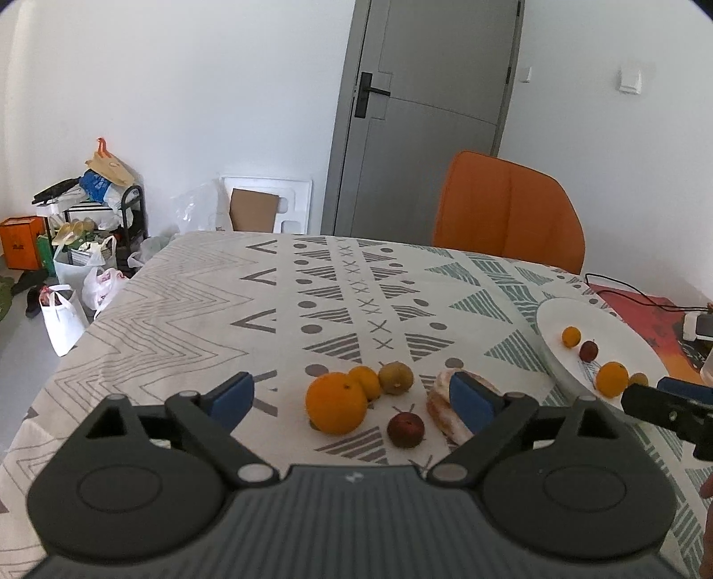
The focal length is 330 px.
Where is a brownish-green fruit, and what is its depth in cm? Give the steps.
Position in the image: (395, 377)
Edges: (380, 384), (412, 371)
Size in the image = sqrt((412 - 380)^2 + (384 - 371)^2) = 35 px
Actual size ≈ 2.6 cm
Depth = focal length * actual size / size in the image = 330 * 2.6 / 35 = 24.5 cm
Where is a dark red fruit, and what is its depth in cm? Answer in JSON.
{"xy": [404, 429], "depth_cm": 20.4}
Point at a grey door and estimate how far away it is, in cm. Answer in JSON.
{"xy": [428, 116], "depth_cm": 144.2}
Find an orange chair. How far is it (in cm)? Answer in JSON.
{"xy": [508, 212], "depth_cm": 77.2}
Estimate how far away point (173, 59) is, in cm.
111.8
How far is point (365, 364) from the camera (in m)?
0.272
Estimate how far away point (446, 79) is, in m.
1.341
